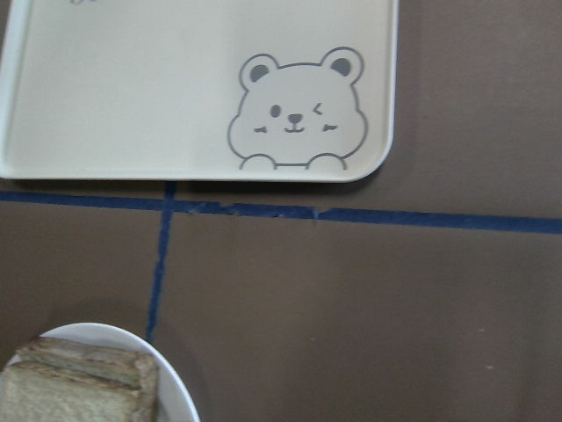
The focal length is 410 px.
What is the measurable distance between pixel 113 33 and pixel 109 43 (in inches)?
0.41

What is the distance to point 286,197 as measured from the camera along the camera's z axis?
320 mm

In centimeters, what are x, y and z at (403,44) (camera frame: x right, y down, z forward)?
(9.4, -12.7, 31.3)

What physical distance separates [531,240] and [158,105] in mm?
314

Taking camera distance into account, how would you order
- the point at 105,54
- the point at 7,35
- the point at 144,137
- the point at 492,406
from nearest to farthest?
1. the point at 492,406
2. the point at 144,137
3. the point at 105,54
4. the point at 7,35

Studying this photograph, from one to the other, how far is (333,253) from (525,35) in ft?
0.687

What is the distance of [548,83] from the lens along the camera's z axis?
0.925 feet

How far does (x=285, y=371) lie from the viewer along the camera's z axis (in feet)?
0.987

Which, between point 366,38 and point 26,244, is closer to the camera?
point 366,38

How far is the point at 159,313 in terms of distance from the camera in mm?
334

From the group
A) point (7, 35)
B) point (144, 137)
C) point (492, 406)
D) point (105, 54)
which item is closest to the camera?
point (492, 406)

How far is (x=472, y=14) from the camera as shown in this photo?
0.303m

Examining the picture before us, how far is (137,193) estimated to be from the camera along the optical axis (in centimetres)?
35.7

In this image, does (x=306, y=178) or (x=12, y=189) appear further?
(x=12, y=189)

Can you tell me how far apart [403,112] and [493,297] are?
0.145 meters

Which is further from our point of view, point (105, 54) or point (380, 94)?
point (105, 54)

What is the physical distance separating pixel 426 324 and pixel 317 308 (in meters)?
0.077

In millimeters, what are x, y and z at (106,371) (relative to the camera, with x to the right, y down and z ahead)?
(-123, 113, 283)

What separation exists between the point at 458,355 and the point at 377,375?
0.056 metres

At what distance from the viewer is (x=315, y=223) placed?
1.021ft

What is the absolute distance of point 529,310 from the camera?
0.871ft

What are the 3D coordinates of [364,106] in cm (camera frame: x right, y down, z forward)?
(6.4, -7.9, 31.3)

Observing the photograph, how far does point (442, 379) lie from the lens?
273 millimetres
